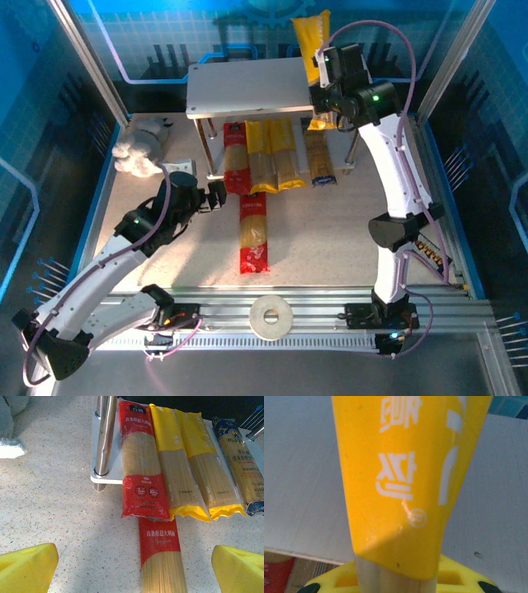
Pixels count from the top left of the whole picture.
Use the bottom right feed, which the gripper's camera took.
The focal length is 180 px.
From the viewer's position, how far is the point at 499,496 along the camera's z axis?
162 millimetres

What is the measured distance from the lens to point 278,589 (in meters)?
0.335

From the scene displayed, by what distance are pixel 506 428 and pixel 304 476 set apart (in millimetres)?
227

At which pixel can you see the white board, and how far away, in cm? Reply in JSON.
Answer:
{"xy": [295, 477], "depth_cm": 15.7}

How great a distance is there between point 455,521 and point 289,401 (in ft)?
0.736

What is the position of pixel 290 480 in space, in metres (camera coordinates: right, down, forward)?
(-0.093, -0.013, 0.156)

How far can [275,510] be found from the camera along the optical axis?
14.1 cm

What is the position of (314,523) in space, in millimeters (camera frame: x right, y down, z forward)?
(-65, 23, 139)

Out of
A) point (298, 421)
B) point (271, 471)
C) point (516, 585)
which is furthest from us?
point (298, 421)

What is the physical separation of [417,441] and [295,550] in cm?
12.7

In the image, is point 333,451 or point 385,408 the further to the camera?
point 333,451

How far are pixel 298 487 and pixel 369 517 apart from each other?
0.416 feet

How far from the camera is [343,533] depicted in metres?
0.136

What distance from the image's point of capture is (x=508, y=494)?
0.538 ft

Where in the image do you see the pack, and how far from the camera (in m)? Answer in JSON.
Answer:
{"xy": [407, 477], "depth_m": 0.048}

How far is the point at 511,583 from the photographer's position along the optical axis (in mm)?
127

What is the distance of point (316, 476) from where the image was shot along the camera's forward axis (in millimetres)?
160

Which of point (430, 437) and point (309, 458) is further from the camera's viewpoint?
point (309, 458)

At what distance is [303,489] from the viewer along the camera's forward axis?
152 millimetres
